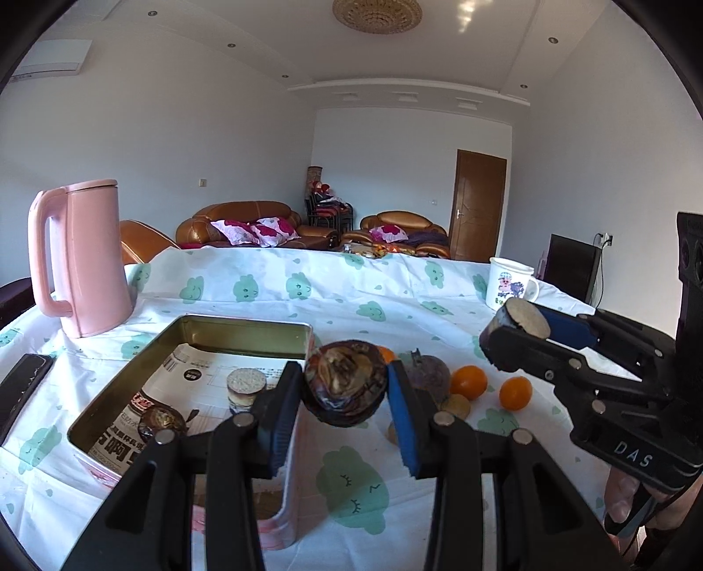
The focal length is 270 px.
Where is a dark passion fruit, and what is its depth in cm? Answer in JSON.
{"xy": [346, 387], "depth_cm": 10.4}
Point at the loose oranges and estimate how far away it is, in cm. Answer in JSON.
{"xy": [469, 382], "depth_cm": 22.9}
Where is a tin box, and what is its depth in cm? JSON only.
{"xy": [246, 327], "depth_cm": 26.7}
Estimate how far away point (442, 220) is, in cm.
410.0
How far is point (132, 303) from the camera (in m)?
0.348
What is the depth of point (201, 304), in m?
0.386
